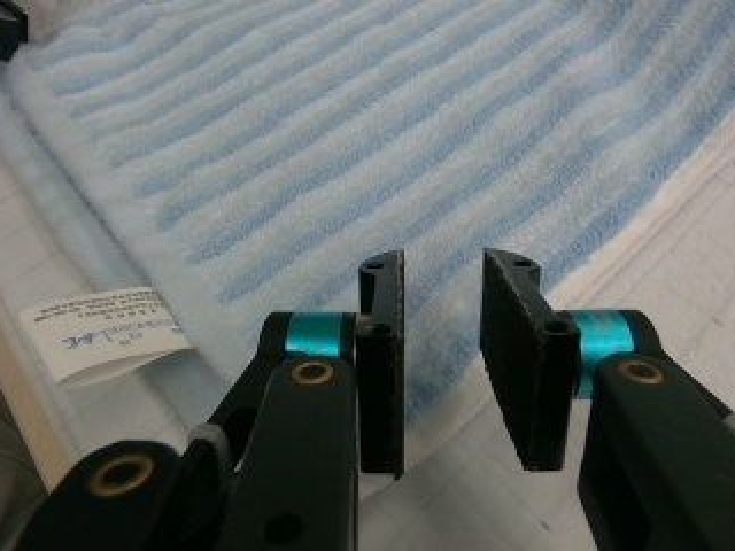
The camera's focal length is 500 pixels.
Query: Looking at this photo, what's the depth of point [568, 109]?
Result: 6.9 inches
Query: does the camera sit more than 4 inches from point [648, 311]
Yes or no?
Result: Yes
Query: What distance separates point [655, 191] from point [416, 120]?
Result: 3.3 inches
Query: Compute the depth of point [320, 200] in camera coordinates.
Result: 6.4 inches
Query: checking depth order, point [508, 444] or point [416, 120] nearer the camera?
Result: Point [508, 444]
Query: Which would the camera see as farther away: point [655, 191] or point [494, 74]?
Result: Point [494, 74]
